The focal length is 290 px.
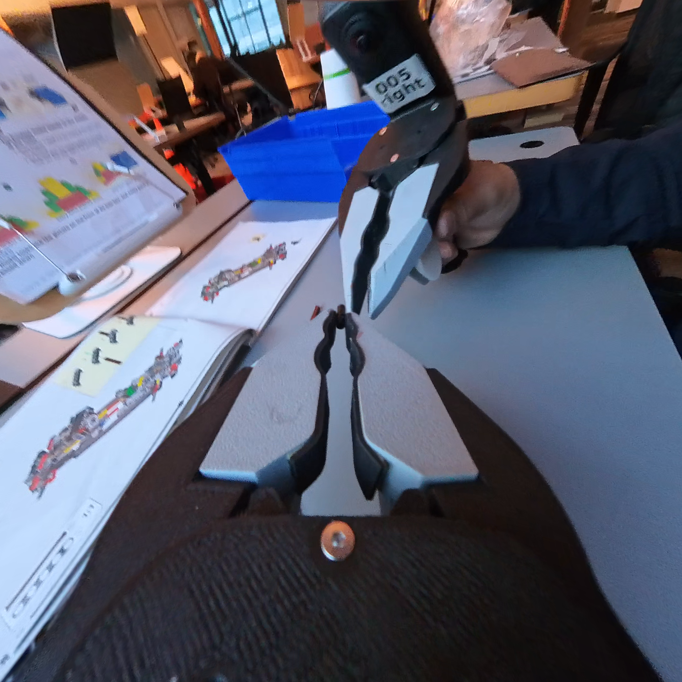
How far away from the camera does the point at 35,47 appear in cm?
443.3

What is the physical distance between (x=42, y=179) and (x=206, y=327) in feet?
0.952

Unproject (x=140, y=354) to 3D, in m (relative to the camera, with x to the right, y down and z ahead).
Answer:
(-0.211, 0.014, 0.301)

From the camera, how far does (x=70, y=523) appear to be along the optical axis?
0.634ft

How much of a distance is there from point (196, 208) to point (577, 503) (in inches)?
31.58

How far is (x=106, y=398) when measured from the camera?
0.886ft

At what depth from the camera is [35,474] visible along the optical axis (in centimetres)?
23.2

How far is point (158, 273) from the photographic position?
47.2 cm

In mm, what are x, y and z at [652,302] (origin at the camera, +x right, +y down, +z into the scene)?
(243, -30, 223)

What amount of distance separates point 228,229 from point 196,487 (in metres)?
0.562

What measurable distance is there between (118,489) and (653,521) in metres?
0.312

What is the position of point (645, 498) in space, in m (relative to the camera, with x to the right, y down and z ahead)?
(0.155, 0.080, 0.145)

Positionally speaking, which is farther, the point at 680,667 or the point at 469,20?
the point at 469,20

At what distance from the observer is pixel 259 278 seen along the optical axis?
0.376 meters

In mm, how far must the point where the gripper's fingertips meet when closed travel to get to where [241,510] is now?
108

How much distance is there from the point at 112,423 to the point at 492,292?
36.0 centimetres

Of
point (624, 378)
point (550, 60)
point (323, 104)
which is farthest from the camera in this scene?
point (323, 104)

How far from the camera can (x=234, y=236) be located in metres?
0.493

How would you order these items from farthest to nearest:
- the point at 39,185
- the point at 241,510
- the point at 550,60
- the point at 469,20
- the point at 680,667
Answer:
the point at 469,20 > the point at 550,60 > the point at 39,185 > the point at 680,667 > the point at 241,510

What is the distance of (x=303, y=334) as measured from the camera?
113mm

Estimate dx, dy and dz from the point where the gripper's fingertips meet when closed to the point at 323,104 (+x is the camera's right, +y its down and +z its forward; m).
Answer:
(-0.055, -0.709, 0.723)

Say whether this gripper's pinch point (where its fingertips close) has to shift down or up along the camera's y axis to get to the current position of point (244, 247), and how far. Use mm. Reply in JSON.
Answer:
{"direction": "up", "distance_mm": 135}

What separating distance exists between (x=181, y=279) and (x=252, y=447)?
430 millimetres

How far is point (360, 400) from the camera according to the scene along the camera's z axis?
3.28 inches

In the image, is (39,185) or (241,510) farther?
(39,185)

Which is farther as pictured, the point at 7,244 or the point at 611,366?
the point at 7,244

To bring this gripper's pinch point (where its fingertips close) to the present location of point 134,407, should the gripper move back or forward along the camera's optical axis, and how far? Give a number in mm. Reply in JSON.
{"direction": "forward", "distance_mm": 99}
